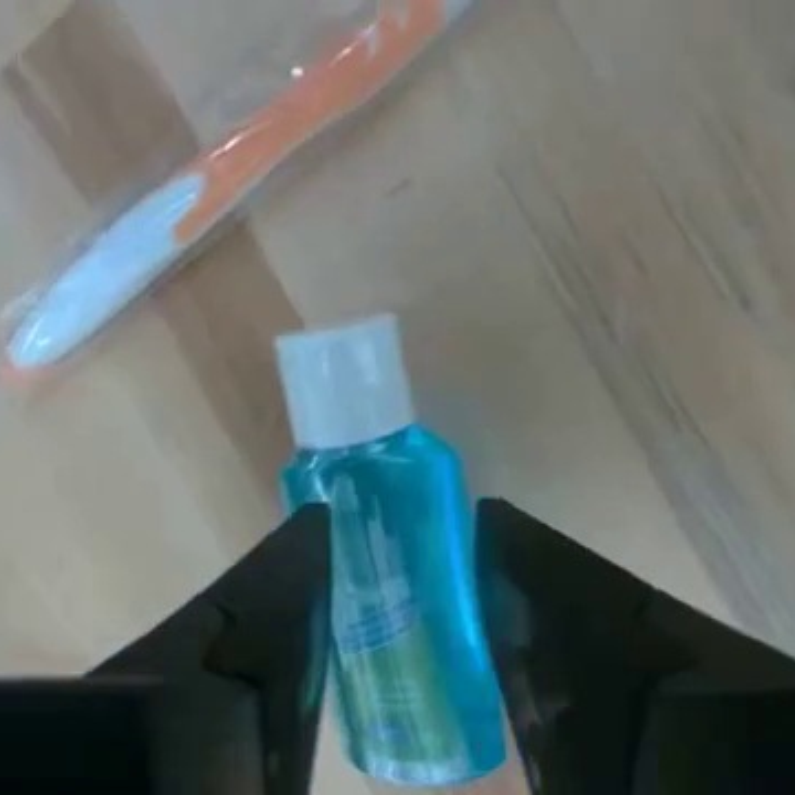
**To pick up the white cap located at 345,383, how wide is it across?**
I'd say 2.2cm.

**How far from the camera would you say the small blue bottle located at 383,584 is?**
About 12.1cm.

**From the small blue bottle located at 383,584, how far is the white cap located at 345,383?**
My estimate is 3.5cm.

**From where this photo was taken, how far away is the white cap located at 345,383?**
12.3cm.

